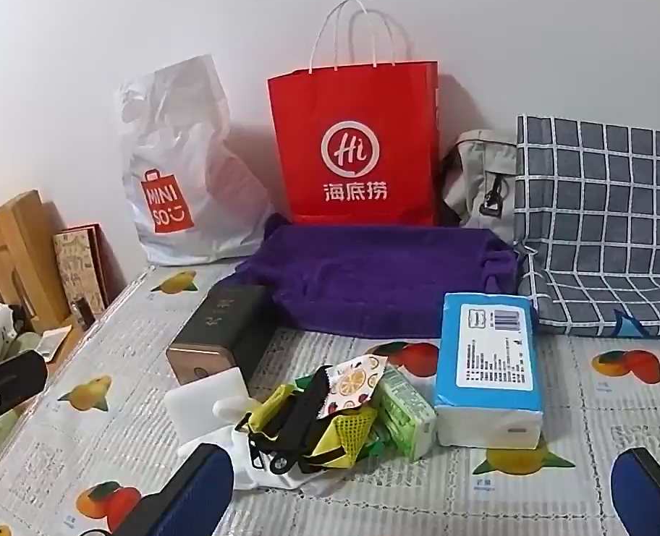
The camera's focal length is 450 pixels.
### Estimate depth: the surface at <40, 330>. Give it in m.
Around 1.050m

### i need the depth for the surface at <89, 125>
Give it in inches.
Around 33.7in

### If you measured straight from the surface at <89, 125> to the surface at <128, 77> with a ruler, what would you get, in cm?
Around 15.7cm

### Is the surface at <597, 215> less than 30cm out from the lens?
No

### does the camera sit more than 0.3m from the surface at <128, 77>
Yes

